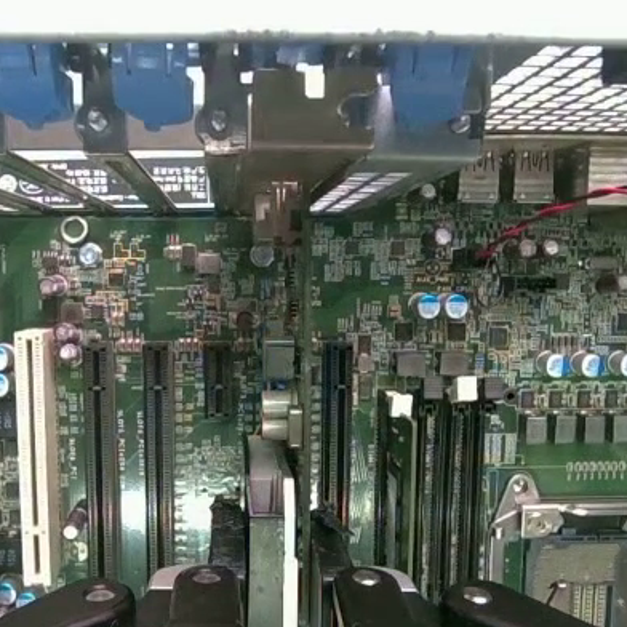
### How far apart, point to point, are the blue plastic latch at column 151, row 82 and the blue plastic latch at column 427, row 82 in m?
0.041 metres

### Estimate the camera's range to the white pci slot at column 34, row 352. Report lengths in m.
0.203 metres

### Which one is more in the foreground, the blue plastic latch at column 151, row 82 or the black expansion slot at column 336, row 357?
the blue plastic latch

